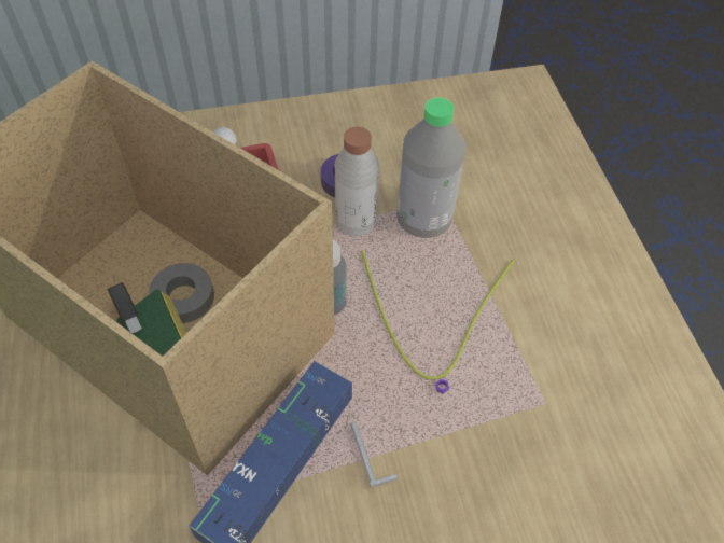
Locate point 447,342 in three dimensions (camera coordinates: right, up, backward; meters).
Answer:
(0.094, -0.077, -0.816)

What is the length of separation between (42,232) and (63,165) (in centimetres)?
7.8

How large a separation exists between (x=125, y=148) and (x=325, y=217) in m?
0.295

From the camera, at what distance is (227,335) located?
60.7 cm

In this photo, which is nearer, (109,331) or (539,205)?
(109,331)

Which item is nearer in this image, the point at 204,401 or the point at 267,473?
the point at 204,401

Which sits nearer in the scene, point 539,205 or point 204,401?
point 204,401

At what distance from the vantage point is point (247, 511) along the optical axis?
668 mm

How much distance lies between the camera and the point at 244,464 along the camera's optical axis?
2.272 ft

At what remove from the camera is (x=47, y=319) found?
690mm

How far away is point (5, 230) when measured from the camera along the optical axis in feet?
2.468

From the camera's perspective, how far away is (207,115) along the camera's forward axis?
101.5cm

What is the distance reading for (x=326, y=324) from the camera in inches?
30.92

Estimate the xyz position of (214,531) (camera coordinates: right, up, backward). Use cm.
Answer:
(-12.9, -22.8, -65.7)

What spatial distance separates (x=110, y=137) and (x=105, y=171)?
0.137 feet

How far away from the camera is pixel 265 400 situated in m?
0.750

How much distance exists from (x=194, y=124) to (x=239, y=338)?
0.209m
